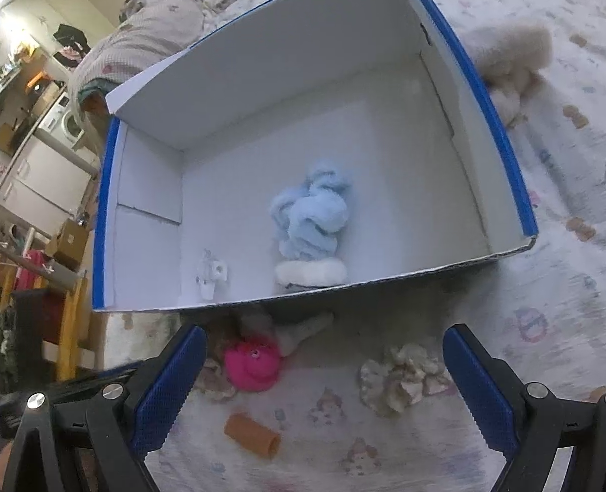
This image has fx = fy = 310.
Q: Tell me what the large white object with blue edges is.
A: It is an open box.
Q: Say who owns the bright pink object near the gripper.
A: I can't tell from the photo who owns it.
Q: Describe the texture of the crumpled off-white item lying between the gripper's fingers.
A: It looks wrinkled and bunched up, with many uneven folds.
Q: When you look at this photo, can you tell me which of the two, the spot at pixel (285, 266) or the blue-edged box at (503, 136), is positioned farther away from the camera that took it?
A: the spot at pixel (285, 266)
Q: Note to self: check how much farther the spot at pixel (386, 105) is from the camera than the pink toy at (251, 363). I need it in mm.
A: ~43 millimetres
